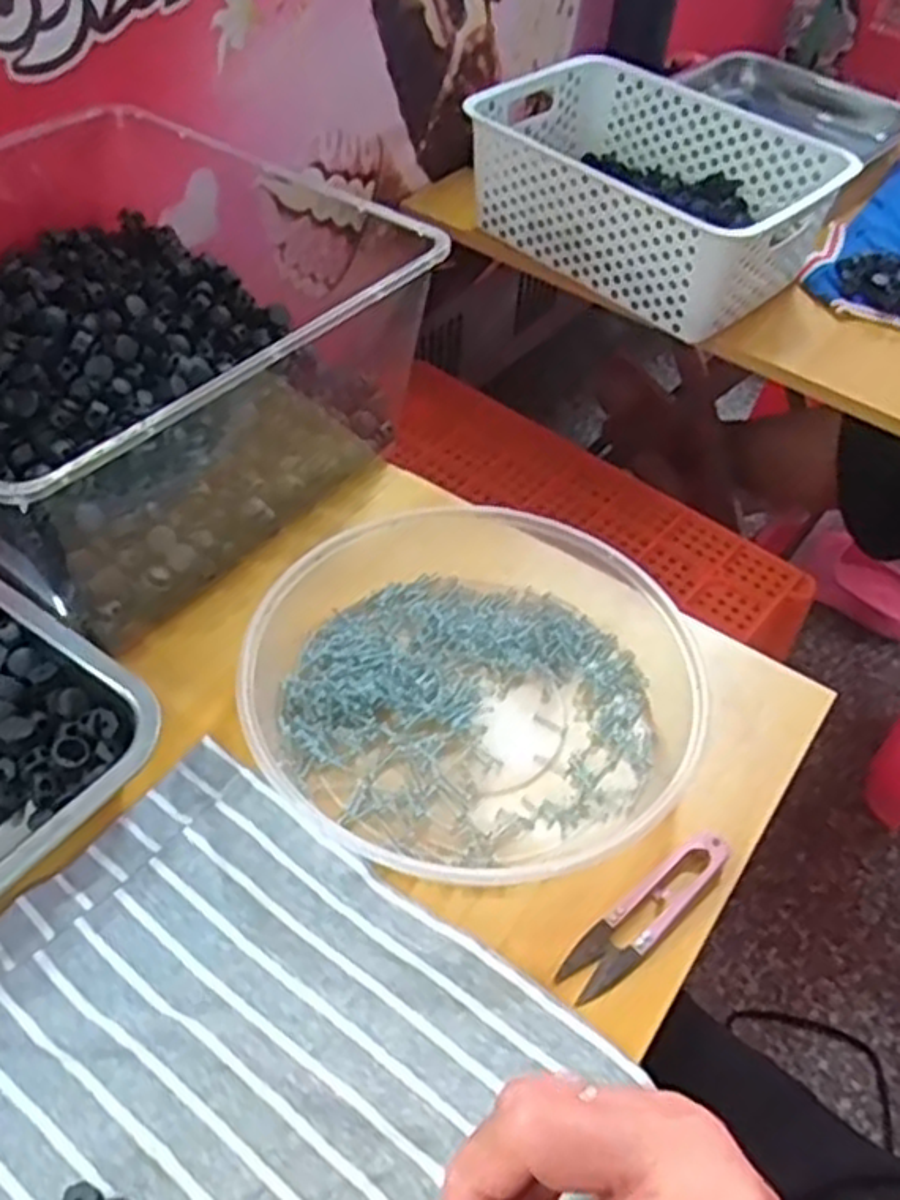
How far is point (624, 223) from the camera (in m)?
0.823
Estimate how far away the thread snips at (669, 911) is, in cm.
42.9
